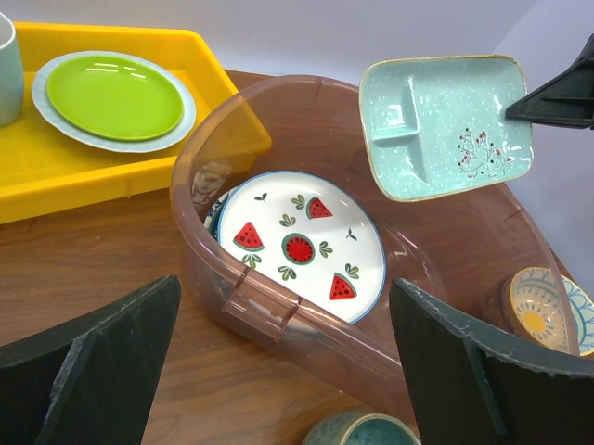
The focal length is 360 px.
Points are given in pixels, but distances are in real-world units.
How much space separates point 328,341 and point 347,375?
8.2cm

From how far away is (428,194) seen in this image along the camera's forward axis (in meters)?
0.35

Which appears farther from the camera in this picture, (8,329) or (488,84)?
(488,84)

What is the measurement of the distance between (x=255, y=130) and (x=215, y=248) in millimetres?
203

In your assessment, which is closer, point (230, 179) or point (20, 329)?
point (20, 329)

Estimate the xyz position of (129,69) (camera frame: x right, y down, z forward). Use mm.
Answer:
(-231, -208, 476)

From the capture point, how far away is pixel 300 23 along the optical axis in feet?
2.09

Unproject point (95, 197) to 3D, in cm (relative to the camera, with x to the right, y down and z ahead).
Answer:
(-22.2, -3.1, 38.3)

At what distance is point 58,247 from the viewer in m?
0.36

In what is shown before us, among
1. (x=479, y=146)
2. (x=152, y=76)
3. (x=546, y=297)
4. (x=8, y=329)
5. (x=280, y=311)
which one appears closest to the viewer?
(x=280, y=311)

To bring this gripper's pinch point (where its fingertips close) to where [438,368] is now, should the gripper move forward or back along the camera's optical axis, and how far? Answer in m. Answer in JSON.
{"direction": "back", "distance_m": 0.053}

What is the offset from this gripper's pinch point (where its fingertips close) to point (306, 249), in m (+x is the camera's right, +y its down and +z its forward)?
(0.013, 0.004, 0.279)

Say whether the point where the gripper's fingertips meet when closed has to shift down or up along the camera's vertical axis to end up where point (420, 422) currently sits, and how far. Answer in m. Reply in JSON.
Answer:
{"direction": "down", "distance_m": 0.036}

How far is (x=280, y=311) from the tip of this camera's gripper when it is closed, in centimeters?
10.7

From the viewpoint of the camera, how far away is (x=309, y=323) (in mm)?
253

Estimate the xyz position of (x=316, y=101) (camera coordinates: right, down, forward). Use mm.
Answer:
(17, -152, 442)

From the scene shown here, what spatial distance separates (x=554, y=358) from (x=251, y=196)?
38.8 cm

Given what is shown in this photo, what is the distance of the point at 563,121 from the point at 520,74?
0.07m

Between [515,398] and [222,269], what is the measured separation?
0.673 feet

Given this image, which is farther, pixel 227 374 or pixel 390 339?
pixel 390 339

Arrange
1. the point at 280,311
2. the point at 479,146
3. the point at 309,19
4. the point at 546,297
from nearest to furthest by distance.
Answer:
the point at 280,311
the point at 479,146
the point at 546,297
the point at 309,19

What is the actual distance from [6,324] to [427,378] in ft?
1.18

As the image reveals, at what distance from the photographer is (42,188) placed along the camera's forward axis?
0.32 m

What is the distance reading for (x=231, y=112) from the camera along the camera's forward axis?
13.13 inches

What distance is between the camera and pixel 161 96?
1.569ft

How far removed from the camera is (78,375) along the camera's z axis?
0.264 feet

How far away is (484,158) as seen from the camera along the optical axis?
0.39 metres
